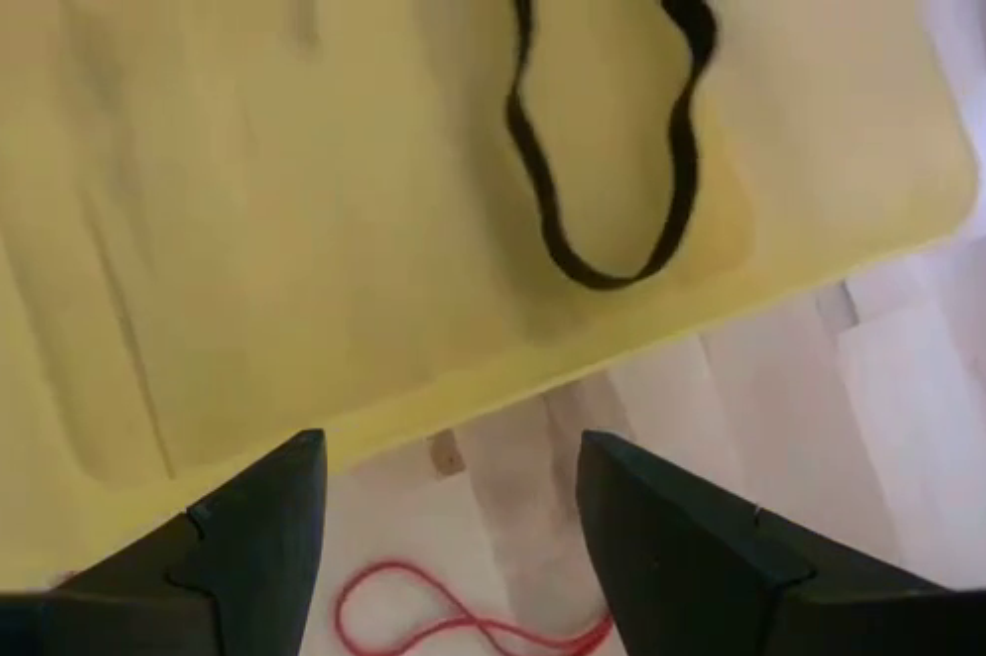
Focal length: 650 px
> how far left-right is the translucent yellow plastic bin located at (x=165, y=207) relative to the hand
Measure in centimetres.
left 8.6
> gripper pushed 23 cm where it points... still short of the translucent yellow plastic bin?
No
